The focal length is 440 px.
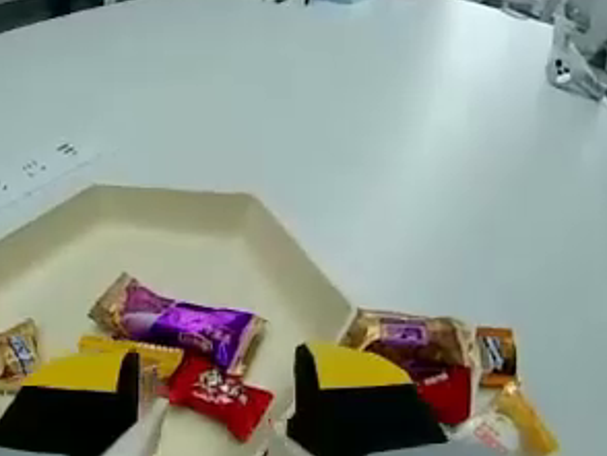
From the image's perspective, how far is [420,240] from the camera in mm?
321

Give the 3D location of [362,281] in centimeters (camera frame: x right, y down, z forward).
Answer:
(3.9, 3.5, 28.4)

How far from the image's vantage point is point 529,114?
0.549m

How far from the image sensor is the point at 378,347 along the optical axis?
0.224 m

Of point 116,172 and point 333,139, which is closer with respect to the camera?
point 116,172

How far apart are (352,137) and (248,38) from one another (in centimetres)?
37.7

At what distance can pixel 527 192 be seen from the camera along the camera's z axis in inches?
15.29

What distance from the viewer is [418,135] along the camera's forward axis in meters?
0.455

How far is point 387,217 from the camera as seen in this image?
339mm

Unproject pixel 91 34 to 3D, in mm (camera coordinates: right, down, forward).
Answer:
(-388, -359, 684)

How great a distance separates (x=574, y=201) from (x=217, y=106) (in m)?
0.402

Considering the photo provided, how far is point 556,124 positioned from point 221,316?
54.3cm

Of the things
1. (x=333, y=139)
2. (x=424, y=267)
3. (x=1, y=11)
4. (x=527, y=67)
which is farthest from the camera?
(x=1, y=11)

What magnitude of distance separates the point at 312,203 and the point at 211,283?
11.9 cm

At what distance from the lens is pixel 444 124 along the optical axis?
486mm

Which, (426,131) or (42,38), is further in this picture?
(42,38)

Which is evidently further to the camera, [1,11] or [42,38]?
[1,11]

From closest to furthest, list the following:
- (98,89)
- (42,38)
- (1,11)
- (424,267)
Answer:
(424,267), (98,89), (42,38), (1,11)

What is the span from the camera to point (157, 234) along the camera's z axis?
0.278 m

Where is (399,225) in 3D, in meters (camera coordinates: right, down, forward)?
(0.074, 0.000, 0.332)

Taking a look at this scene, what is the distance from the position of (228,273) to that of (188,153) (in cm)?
16.2

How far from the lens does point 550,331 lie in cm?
25.9

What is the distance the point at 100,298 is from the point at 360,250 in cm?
17.5
